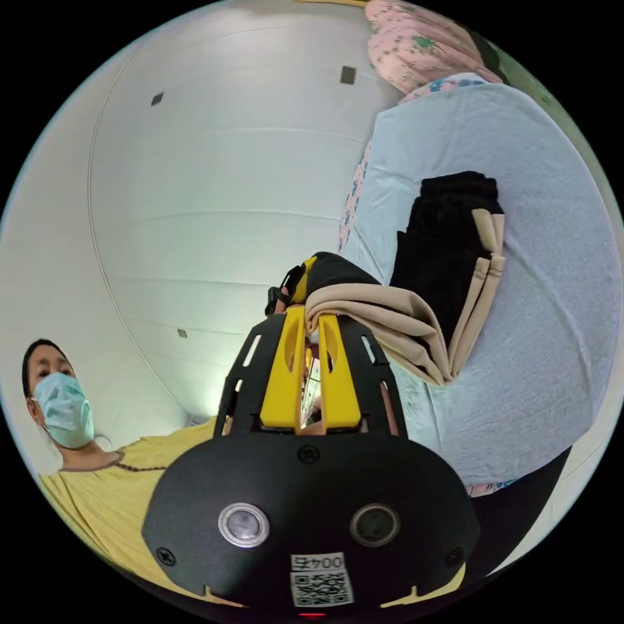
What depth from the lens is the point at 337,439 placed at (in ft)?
0.162

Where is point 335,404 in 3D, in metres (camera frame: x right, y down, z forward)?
(0.009, 0.034, 0.066)

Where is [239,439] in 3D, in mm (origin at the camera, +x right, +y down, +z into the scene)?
(-23, 39, 48)

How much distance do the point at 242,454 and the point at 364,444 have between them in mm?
38

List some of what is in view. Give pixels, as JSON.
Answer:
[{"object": "pale blue sheet", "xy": [552, 312]}, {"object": "black pants", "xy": [448, 253]}]

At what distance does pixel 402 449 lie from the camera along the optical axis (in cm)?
4.4

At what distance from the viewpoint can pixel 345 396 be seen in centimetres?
6.9

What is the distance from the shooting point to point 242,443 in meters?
0.047

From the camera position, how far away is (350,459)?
0.143 ft

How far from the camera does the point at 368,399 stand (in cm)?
6.7

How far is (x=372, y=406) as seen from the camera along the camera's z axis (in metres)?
0.064

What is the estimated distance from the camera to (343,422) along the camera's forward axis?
2.39 inches
